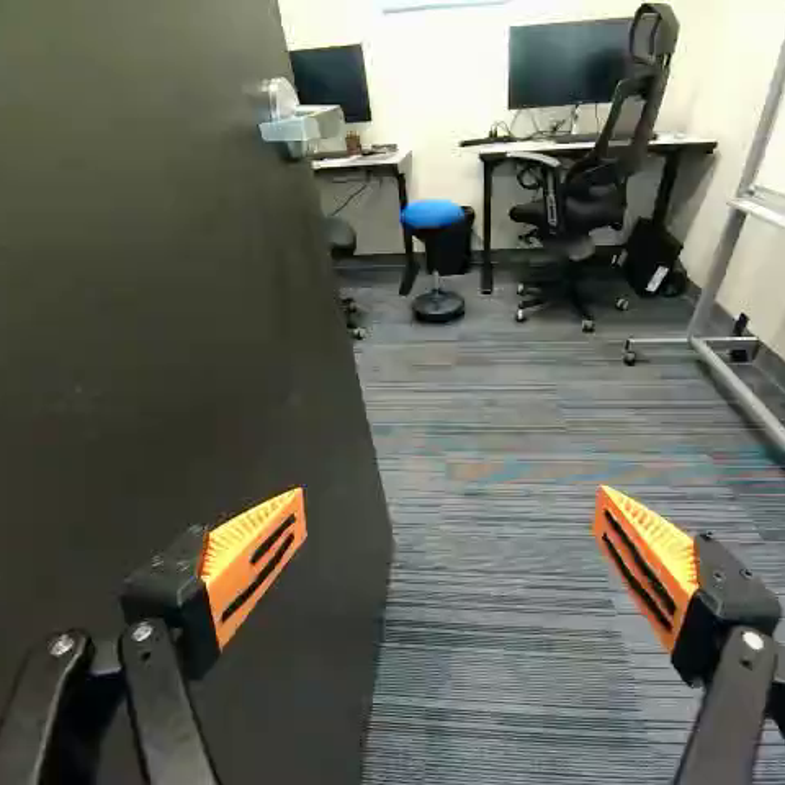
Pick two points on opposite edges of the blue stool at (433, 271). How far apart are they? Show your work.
Physical size ≈ 61.4 cm
Edges: (433, 200), (433, 322)
Apparent size = 322 - 200 = 122 px
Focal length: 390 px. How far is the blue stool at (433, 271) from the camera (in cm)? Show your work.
Distance = focal length * physical size / apparent size = 390 * 61.4 / 122 = 196.3 cm
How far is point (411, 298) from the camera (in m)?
2.542
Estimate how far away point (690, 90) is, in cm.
222.2
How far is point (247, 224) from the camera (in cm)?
39.5
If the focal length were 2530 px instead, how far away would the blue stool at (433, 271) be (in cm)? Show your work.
Distance = focal length * physical size / apparent size = 2530 * 61.4 / 122 = 1273.3 cm
